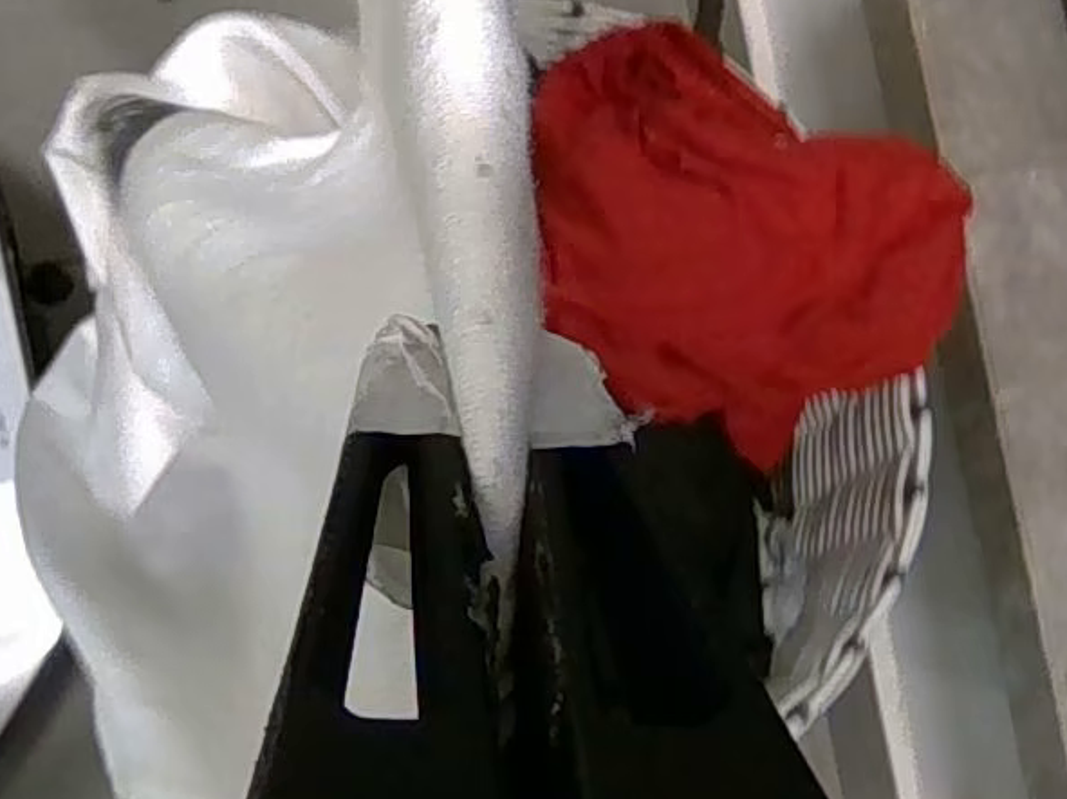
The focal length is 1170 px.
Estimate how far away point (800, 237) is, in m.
0.505
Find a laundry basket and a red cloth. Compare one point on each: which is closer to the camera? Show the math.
Laundry basket: pixel (844, 534), depth ≈ 57.7 cm
Red cloth: pixel (755, 246), depth ≈ 50.5 cm
Depths: 50.5 < 57.7
Closer: red cloth
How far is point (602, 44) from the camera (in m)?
0.567
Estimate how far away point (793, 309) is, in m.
0.511
